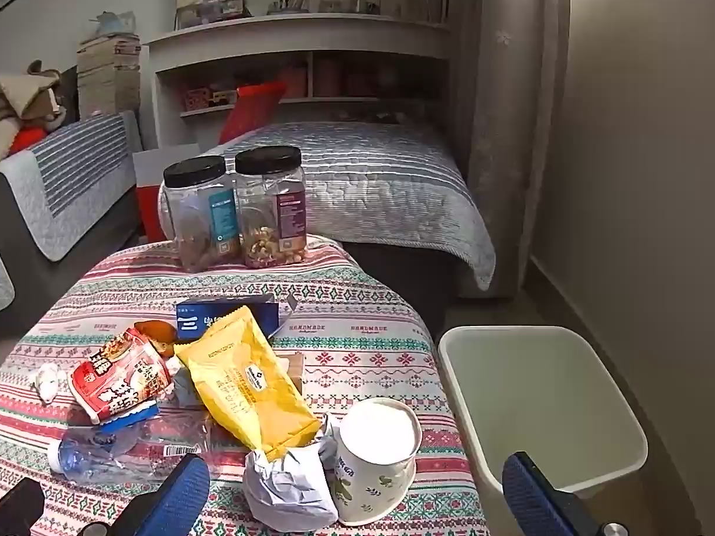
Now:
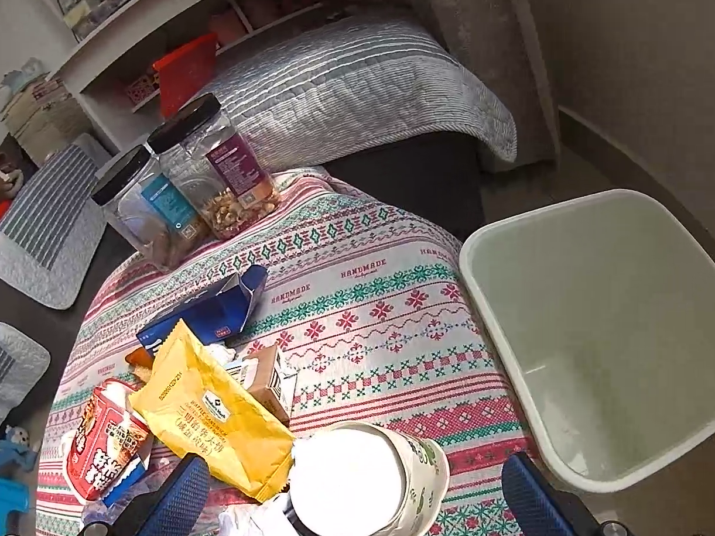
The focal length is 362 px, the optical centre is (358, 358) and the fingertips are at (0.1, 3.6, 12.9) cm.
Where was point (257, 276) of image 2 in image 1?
[294, 303]
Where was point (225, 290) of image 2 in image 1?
[271, 302]
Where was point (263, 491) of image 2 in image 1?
[271, 454]
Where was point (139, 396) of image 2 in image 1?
[188, 348]
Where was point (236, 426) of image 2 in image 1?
[268, 397]
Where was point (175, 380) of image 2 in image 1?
[226, 347]
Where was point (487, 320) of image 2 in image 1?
[453, 385]
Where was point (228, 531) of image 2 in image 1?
[259, 466]
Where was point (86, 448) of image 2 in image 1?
[108, 373]
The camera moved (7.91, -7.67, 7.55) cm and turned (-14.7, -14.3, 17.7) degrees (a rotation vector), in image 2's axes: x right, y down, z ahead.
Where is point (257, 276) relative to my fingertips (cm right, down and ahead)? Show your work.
In image 1: (294, 303)
Lens distortion: small
Corrected for the turn = (294, 303) rotated by (14.7, 14.3, -17.7) degrees = (354, 215)
Disparity in x = 354 - 257 = 97 px
Pixels from centre = 354 - 358 = -4 px
Depth = (focal length · move right - pixels from centre · move ahead) / disparity = (362 · 7.91 - (-4) · 7.55) / 97 = (2863.42 - (-30.2)) / 97 = 2893.62 / 97 = 29.8 cm
Right of the camera ≈ -8.6 cm
Down from the camera ≈ -7.0 cm
From the fingertips = (right, down, depth) - fingertips = (-8.6, -7.0, 29.8) - (0.1, 3.6, 12.9) = (-8.7, -10.6, 16.9) cm
Between the fingers? no
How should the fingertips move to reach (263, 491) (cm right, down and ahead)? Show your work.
In image 1: (271, 454)
Lens distortion: small
Corrected for the turn = (271, 454) rotated by (14.7, 14.3, -17.7) degrees = (381, 366)
Disparity in y = 366 - 491 = -125 px
Pixels from centre = 366 - 358 = 8 px
Depth = (focal length · move down - pixels from centre · move ahead) / disparity = (362 · (-7.67) - 8 · 7.55) / (-125) = (-2776.54 - 60.4) / (-125) = -2836.94 / (-125) = 22.7 cm
Right of the camera ≈ -6.4 cm
Down from the camera ≈ 9.0 cm
From the fingertips = (right, down, depth) - fingertips = (-6.4, 9.0, 22.7) - (0.1, 3.6, 12.9) = (-6.5, 5.4, 9.8) cm
Between the fingers? no
